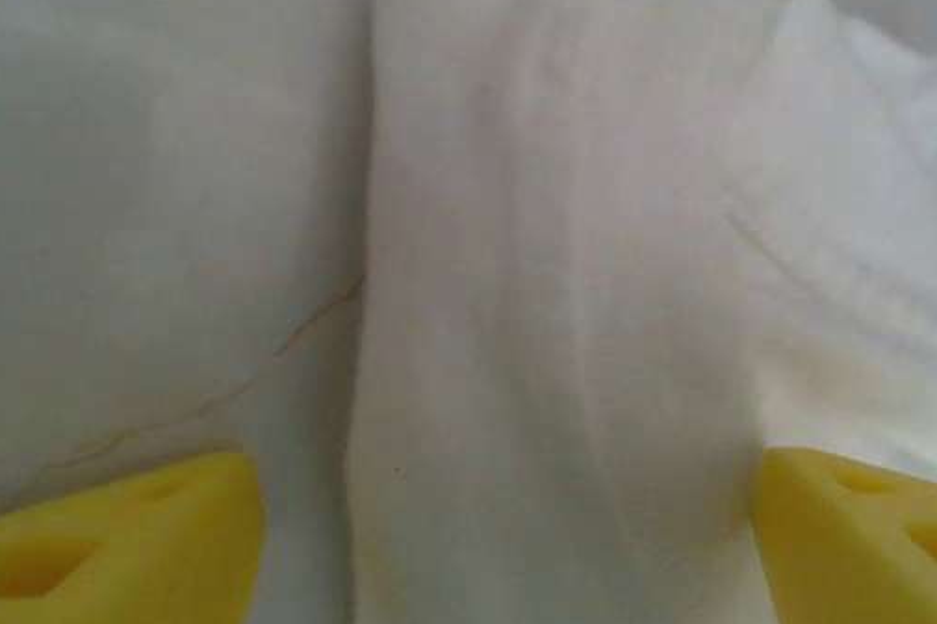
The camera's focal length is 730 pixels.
How distant is the white cloth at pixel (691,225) from the gripper fingertips? Roughly is fine.
Answer:
I estimate 4 cm.
